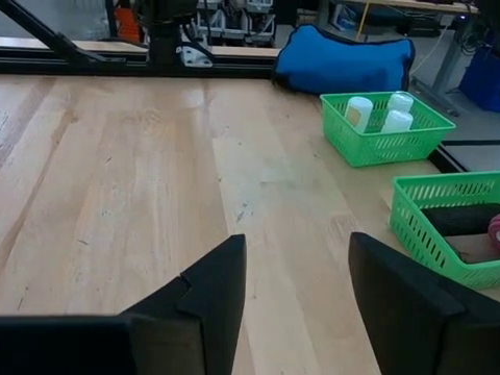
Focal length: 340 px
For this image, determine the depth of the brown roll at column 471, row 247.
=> 30.6 cm, roughly.
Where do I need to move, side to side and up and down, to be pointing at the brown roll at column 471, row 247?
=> 17.9 cm to the right and 10.2 cm down should do it.
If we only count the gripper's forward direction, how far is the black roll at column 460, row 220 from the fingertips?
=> 20.5 cm more.
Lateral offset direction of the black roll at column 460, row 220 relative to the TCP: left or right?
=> Right, no doubt.
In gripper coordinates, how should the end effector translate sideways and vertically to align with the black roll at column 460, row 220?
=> To center the black roll at column 460, row 220 on the tool axis, the gripper moves 18.5 cm to the right and 9.1 cm down.
